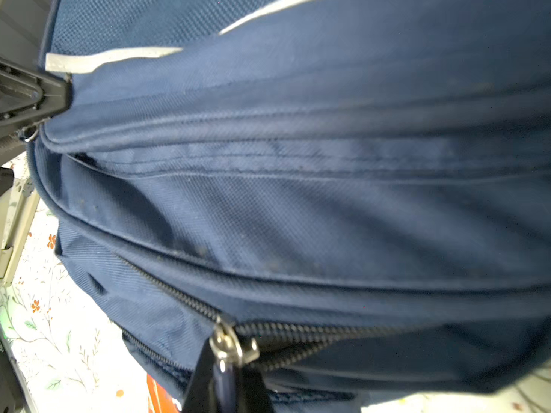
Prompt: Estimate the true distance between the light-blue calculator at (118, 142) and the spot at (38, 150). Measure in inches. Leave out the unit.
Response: Not in the image

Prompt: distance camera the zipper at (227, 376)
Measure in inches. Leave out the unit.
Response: 2.7

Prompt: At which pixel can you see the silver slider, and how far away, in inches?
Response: (233, 347), 2.9 inches

